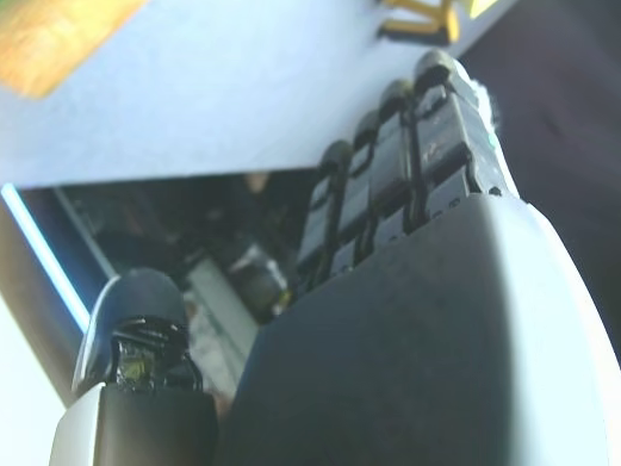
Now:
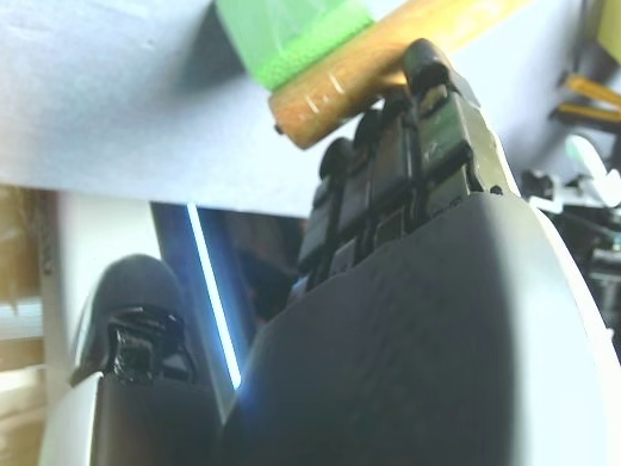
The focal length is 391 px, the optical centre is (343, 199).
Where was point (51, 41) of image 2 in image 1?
out of view
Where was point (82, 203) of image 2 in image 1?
out of view
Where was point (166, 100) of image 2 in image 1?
out of view
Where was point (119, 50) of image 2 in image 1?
out of view
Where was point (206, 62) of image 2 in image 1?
out of view
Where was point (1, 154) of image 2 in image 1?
out of view
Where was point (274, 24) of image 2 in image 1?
out of view
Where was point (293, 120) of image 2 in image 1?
out of view
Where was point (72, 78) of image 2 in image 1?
out of view
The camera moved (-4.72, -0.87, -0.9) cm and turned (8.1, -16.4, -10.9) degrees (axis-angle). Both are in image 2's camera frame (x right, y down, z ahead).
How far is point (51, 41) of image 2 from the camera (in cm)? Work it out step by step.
Same point in image 1: out of view, so can't triangulate
Estimated depth: about 19.7 cm
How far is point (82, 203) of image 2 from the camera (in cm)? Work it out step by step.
Same point in image 1: out of view, so can't triangulate
Estimated depth: about 65.8 cm
